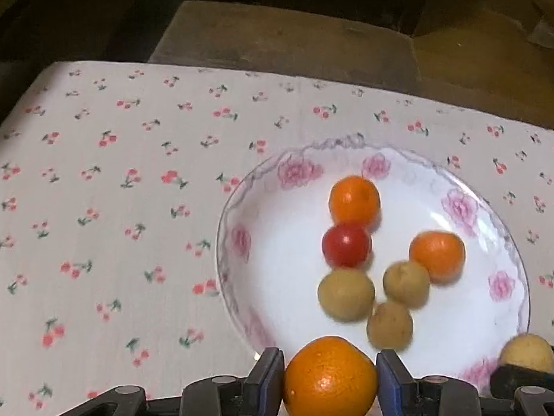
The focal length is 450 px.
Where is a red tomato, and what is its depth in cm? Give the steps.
Position in the image: (345, 243)
Edges: (322, 244), (370, 244)
Span in the image = 370 - 322 = 48 px
Actual span ~ 2.8 cm
Depth = focal length * actual span / span in the image = 450 * 2.8 / 48 = 26.2 cm
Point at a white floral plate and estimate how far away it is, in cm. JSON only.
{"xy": [269, 262], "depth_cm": 25.1}
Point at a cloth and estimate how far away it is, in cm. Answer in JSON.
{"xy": [65, 278], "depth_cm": 22.2}
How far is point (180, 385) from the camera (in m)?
0.210
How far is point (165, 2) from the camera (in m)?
0.700
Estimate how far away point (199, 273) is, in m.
0.249
